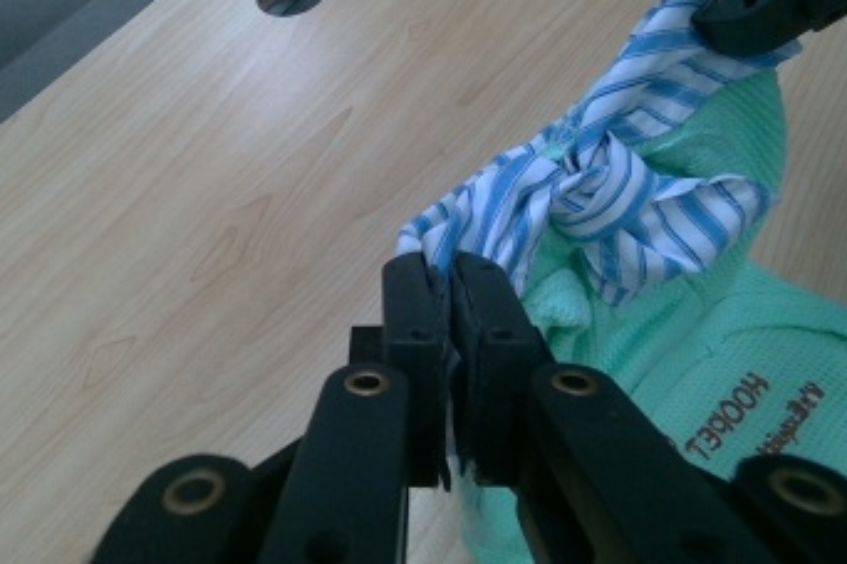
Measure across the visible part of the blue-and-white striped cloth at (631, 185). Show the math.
Physical span: about 4.3 cm
Edges: (567, 113), (704, 269)
Span in the image = sqrt((704 - 567)^2 + (269 - 113)^2) = 208 px
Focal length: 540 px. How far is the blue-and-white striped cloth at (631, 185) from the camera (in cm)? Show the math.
Depth = focal length * physical span / span in the image = 540 * 4.3 / 208 = 11.2 cm
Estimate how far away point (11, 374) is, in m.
0.26
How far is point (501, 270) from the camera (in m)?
0.09
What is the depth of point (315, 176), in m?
0.29
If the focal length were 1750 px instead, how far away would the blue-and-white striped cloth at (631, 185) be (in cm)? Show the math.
Depth = focal length * physical span / span in the image = 1750 * 4.3 / 208 = 36.2 cm
